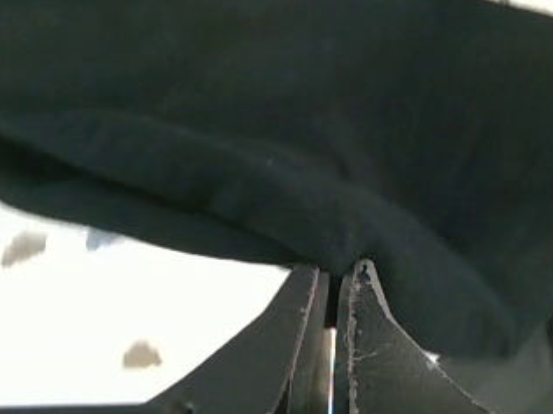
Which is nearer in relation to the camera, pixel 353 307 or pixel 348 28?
pixel 353 307

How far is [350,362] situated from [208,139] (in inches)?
8.12

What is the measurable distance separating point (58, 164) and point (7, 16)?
60 mm

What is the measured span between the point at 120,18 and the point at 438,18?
16.1cm

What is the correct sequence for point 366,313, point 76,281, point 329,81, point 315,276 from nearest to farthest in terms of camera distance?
point 366,313
point 315,276
point 76,281
point 329,81

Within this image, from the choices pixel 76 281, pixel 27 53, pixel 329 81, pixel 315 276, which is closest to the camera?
pixel 315 276

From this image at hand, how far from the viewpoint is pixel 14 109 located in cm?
27.3

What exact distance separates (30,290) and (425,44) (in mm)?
215

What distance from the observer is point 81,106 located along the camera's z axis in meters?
0.287

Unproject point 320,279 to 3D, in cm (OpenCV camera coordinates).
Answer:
(0.8, 1.3, 12.8)

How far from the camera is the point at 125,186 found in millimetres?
284

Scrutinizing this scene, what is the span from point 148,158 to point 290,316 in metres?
0.182

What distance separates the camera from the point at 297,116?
32.9 cm

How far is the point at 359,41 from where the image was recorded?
34.8 cm

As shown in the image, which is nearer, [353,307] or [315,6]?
[353,307]

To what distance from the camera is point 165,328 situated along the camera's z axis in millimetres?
323

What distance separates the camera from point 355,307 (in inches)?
4.34

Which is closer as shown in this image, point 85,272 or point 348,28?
point 85,272

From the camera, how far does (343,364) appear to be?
9.0 cm

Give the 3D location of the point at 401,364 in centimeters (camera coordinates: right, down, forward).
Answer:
(1.6, 2.0, 8.8)

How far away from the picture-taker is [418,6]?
0.359 metres

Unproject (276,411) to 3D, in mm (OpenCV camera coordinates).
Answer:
(0, 21, 73)

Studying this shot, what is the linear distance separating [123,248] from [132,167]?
48 millimetres
